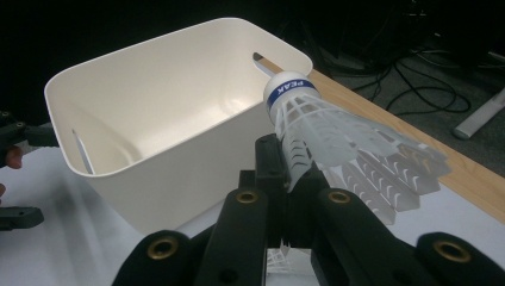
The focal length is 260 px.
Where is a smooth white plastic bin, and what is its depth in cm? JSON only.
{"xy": [160, 120], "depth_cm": 40.7}
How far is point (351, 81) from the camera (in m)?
1.570
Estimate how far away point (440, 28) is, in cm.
179.7
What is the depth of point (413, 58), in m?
1.696
